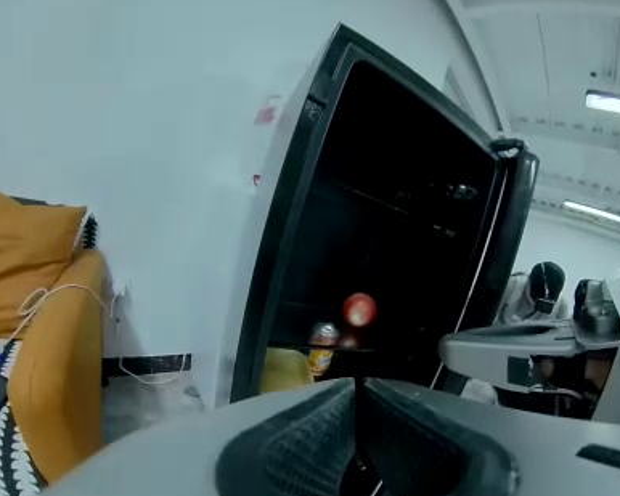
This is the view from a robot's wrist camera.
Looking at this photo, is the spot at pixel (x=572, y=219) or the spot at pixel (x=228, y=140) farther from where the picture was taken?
The spot at pixel (x=572, y=219)

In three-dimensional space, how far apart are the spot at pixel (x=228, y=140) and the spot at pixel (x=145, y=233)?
Approx. 16.9 inches

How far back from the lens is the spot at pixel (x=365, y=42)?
Approx. 9.5 inches

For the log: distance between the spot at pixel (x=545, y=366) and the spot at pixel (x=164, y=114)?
Approx. 39.6 inches

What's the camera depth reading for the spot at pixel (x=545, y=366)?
Approx. 3.3 inches

